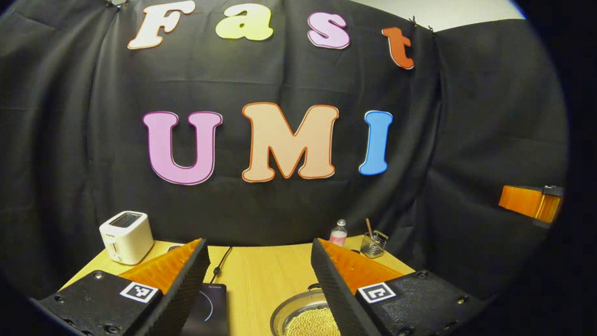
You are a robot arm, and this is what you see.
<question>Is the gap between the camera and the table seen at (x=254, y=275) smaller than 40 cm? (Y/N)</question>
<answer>N</answer>
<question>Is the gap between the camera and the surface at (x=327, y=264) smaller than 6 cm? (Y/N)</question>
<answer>N</answer>
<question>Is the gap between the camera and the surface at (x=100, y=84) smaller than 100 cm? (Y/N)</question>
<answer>Y</answer>
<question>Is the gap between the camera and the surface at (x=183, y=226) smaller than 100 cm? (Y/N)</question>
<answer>Y</answer>
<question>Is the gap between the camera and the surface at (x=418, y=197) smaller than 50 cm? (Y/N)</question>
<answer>N</answer>
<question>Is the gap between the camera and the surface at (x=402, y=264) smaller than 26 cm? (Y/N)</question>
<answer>N</answer>
